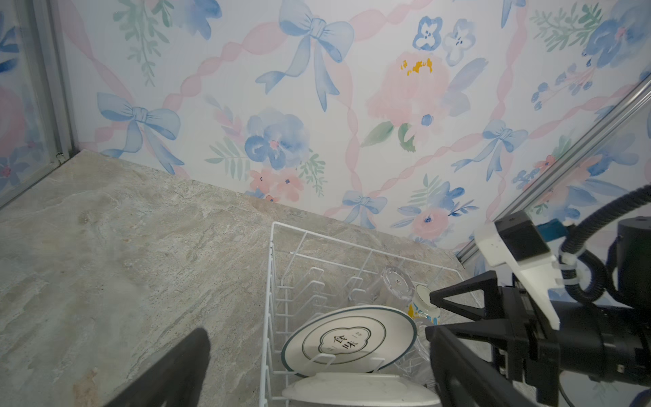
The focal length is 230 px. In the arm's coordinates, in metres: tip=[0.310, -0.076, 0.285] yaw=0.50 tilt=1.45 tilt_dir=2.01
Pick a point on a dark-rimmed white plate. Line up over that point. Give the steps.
Dark-rimmed white plate: at (348, 340)
Going straight down, the gripper lands: below the picture
Offset right in the picture ≈ 0.113 m
Offset up in the picture ≈ 0.099 m
Picture right, in the arm's axes = (cos(yaw), sin(yaw)) = (cos(0.50), sin(0.50)) = (0.878, 0.479)
Picture up, in the arm's axes = (-sin(yaw), cos(yaw)) = (-0.479, 0.878)
Move = offset right × picture right + offset up × picture up = 0.113 × (0.878, 0.479) + 0.099 × (-0.479, 0.878) = (0.052, 0.141) m
New position = tip + move = (0.310, -0.076) + (0.052, 0.141) = (0.362, 0.065) m
Length of the move = √(0.052² + 0.141²) = 0.150 m
Lined up before moving (within 0.02 m)? 0.150 ≥ 0.02, so no
